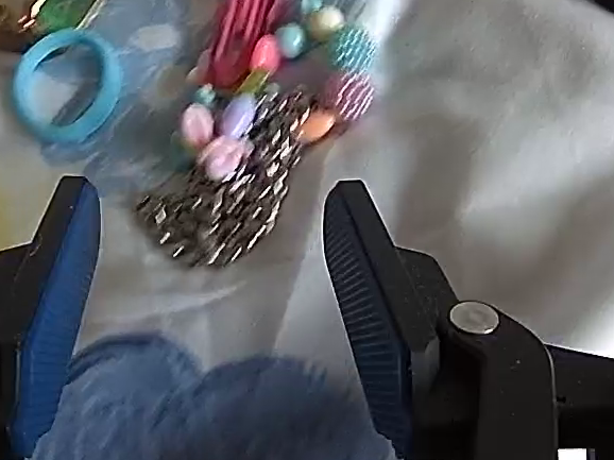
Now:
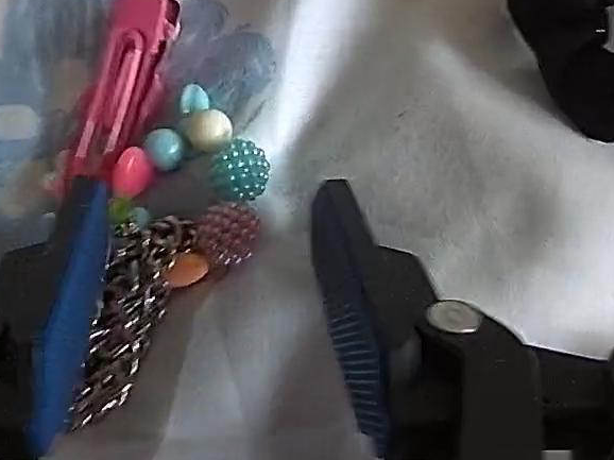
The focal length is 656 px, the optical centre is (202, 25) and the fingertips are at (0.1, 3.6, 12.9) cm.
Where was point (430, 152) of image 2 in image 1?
[497, 26]
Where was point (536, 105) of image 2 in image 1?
out of view
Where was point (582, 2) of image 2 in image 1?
out of view
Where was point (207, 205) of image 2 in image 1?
[328, 77]
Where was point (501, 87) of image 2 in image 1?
out of view
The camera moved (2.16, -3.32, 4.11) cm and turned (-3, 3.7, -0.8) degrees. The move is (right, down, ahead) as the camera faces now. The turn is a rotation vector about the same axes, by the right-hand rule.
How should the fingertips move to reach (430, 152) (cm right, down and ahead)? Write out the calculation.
Match in image 1: (497, 26)
Lens distortion: large, but it mostly cancels out here
Without the rotation = (497, 26) rotated by (3, -3.7, 0.8) degrees = (448, -4)
Disparity in y = -4 − 152 = -156 px
Pixels from centre = -4 − 25 = -29 px
Depth = (focal length × move down − pixels from centre × move ahead) ÷ disparity = (656 × (-3.32) − (-29) × 4.11) ÷ (-156) = (-2177.92 − (-119.19)) ÷ (-156) = -2058.73 ÷ (-156) = 13.2 cm
Right of the camera ≈ 4.9 cm
Down from the camera ≈ 2.7 cm
From the fingertips = (right, down, depth) − fingertips = (4.9, 2.7, 13.2) − (0.1, 3.6, 12.9) = (4.8, -0.9, 0.3) cm
Between the fingers? maybe
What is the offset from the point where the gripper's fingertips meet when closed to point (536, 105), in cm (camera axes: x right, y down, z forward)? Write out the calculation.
Match in image 1: out of view, so can't triangulate
Depth by eye ≈ 12.6 cm
Right of the camera ≈ 7.1 cm
Down from the camera ≈ 1.7 cm
From the fingertips = (right, down, depth) − fingertips = (7.1, 1.7, 12.6) − (0.1, 3.6, 12.9) = (7.0, -1.9, -0.3) cm
Between the fingers? no
